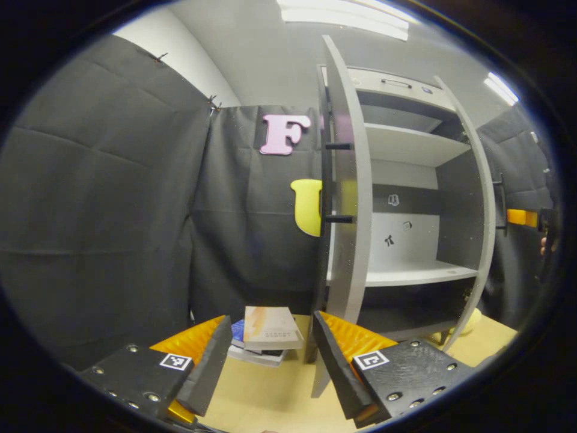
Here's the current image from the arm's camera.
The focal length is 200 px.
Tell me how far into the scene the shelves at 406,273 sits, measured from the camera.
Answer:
Around 0.486 m
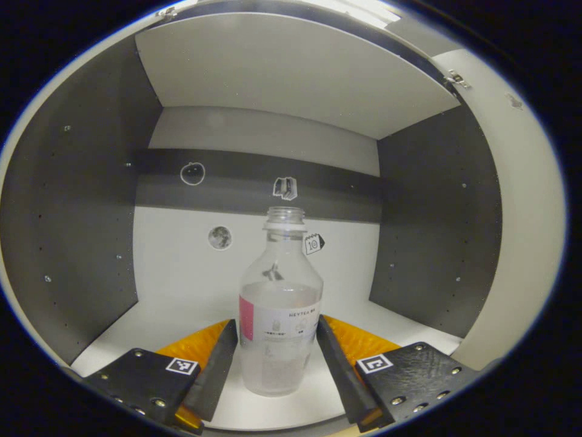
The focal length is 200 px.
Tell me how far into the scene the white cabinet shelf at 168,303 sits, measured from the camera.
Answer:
Around 0.271 m
